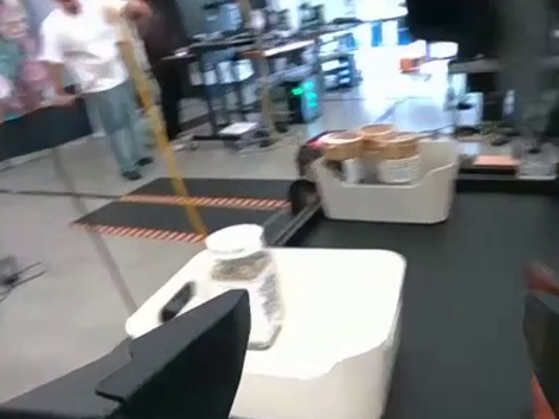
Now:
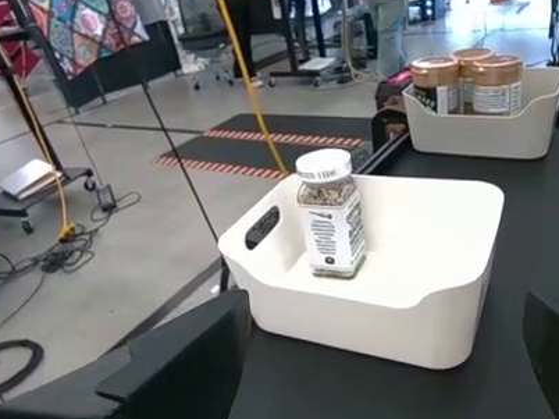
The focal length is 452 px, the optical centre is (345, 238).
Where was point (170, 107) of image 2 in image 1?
[83, 172]
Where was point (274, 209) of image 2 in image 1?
[189, 284]
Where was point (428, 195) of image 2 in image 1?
[336, 265]
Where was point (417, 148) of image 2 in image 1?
[330, 216]
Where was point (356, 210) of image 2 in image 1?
[269, 283]
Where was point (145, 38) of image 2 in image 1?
[55, 102]
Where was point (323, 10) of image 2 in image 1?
[243, 77]
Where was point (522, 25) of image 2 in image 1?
[428, 94]
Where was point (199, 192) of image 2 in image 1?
[116, 260]
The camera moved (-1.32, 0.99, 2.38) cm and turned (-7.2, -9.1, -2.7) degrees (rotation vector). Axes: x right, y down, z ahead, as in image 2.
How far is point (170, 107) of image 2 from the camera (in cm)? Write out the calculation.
In image 1: (83, 172)
Lens distortion: small
With the camera's turn undone = (83, 172) rotated by (7.2, 9.1, 2.7) degrees = (170, 110)
Shift in y = 110 - 107 = 3 px, too small to triangulate
Depth by eye ≈ 431.0 cm
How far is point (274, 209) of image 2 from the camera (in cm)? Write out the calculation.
In image 1: (189, 284)
Lens distortion: small
With the camera's turn undone = (189, 284) rotated by (7.2, 9.1, 2.7) degrees = (266, 221)
Shift in y = 221 - 209 = 12 px
Pixels from centre = 221 - 238 = -17 px
Depth = (focal length · move down - pixels from centre · move ahead) / shift = (452 · 0.99 - (-17) · 2.38) / 12 = (447.48 - (-40.46)) / 12 = 487.94 / 12 = 40.7 cm
